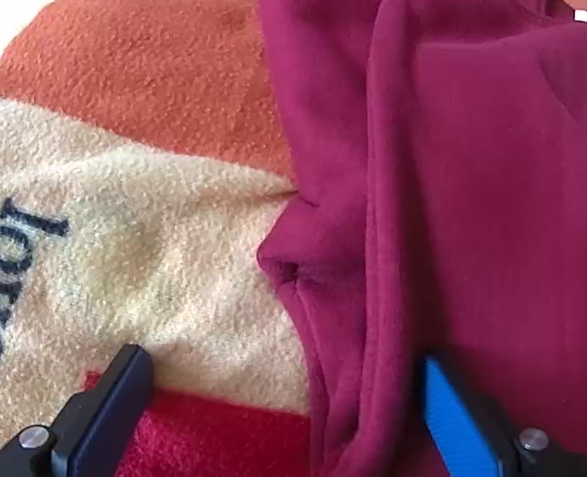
Would you say the spot at (485, 160) or the spot at (223, 23) is farther from the camera?
I think the spot at (223, 23).
Would you say the spot at (99, 253) or the spot at (194, 147) is farther from the camera?
I think the spot at (194, 147).
Give an estimate of the distance between the patterned blanket located at (93, 101) and the spot at (194, 147).
Close to 0.042 m.
The spot at (271, 128) or the spot at (182, 224): which one is nearer the camera?
The spot at (182, 224) sits closer.
How far off is the patterned blanket located at (93, 101) from whoever took this picture?
About 0.133 m from the camera.
I'd like to know the distance between the spot at (96, 165) and the spot at (182, 224).
Somewhere around 0.036 m.
